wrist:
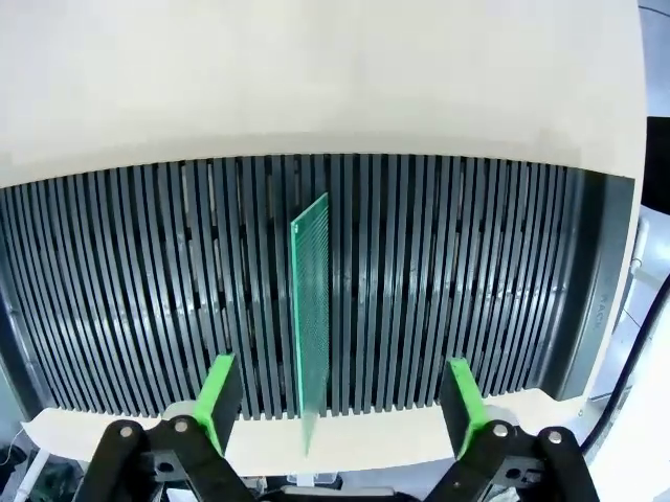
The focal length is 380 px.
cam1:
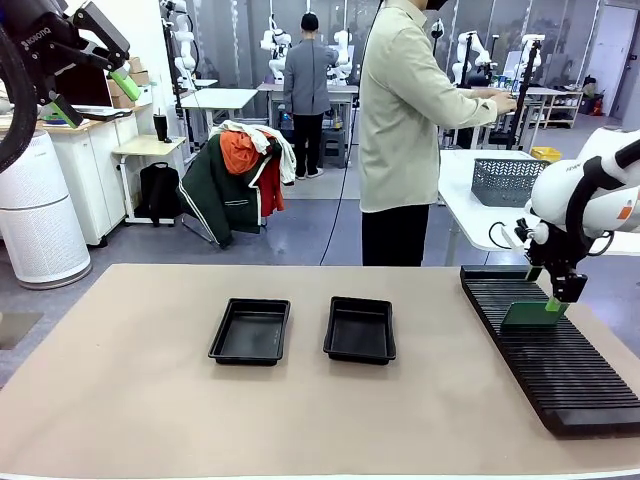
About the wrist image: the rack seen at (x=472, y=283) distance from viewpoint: 230 mm
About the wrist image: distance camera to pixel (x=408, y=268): 224 mm
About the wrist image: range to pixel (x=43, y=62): 171 mm
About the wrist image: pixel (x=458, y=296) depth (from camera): 231 mm
